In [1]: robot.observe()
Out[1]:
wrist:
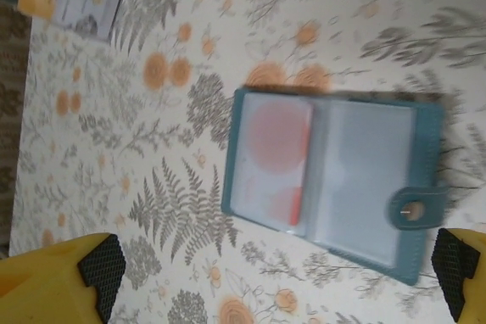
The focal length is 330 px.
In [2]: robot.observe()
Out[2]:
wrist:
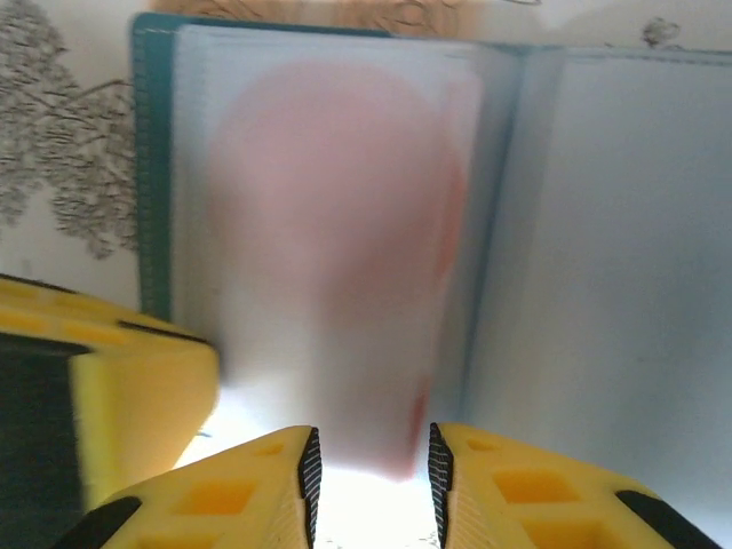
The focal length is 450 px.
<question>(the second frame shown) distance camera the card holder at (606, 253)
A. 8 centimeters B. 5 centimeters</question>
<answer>A.</answer>
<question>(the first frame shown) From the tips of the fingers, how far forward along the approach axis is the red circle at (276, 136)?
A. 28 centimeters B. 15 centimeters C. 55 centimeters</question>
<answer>B.</answer>
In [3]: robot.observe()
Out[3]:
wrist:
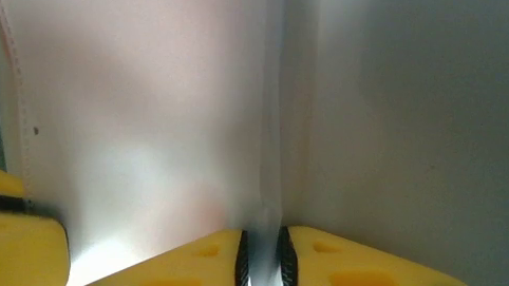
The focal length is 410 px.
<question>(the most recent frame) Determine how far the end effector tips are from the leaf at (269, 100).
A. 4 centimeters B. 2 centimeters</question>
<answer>A.</answer>
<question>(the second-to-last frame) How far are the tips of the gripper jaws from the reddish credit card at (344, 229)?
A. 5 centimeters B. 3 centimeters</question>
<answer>A.</answer>
